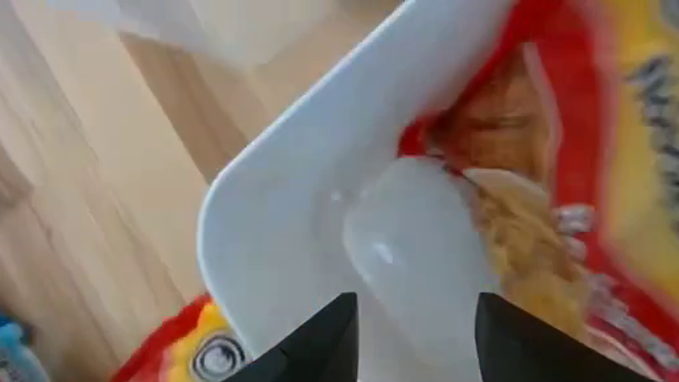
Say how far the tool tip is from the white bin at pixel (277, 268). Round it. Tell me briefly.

About 2 inches straight-line.

